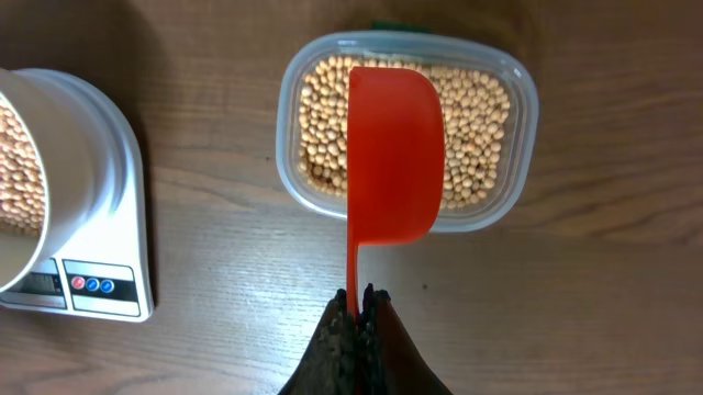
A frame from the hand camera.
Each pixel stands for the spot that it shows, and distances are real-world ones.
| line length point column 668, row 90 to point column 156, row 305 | 47.6 cm |
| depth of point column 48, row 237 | 22.7 cm |
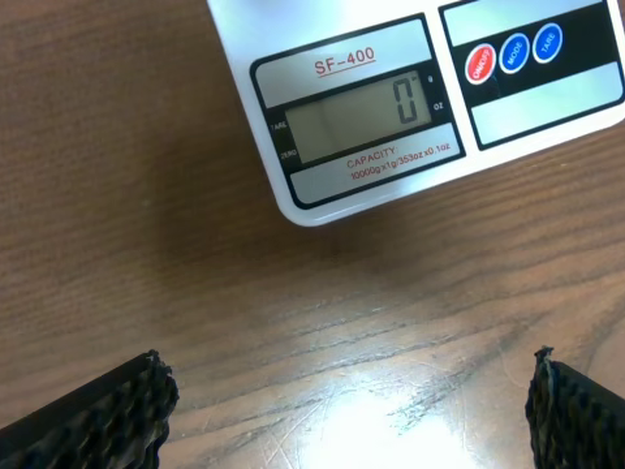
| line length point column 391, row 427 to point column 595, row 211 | 12.6 cm |
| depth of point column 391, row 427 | 16.7 cm |
